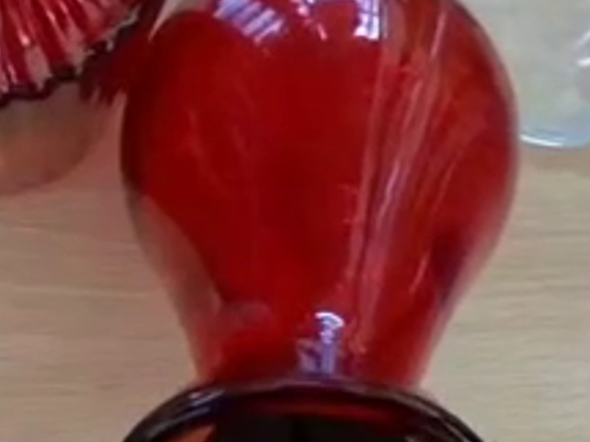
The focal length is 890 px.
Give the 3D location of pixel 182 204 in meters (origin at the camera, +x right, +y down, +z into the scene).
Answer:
(-0.015, -0.002, 0.114)

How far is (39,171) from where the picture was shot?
155 millimetres

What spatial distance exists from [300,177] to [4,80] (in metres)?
0.036

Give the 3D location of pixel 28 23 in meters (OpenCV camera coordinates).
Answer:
(-0.029, -0.021, 0.094)

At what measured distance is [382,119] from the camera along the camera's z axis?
0.112 m

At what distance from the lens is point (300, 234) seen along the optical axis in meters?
0.106

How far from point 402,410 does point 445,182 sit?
0.113 ft

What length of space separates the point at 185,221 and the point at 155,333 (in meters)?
0.075

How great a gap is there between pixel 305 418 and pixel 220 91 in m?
0.045

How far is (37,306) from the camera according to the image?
0.577 feet

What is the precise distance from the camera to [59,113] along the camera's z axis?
0.111m

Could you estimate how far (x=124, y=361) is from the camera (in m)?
0.180

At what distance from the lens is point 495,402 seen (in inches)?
7.94

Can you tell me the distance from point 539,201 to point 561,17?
4.3 cm

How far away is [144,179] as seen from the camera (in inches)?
4.76

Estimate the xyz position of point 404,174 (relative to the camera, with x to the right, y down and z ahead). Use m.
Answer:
(0.013, -0.006, 0.111)

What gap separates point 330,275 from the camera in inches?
4.10
